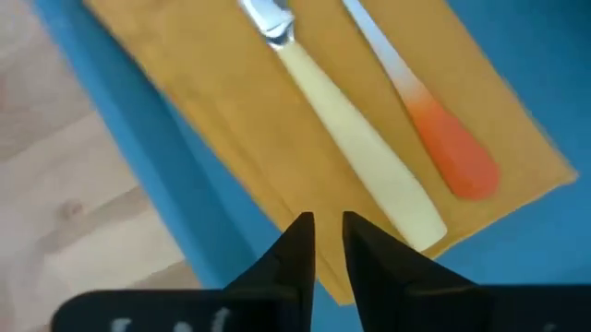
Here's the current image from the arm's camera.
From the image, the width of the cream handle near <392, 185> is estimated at 17mm.
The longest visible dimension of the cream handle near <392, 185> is 105mm.
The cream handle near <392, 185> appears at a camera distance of 125mm.
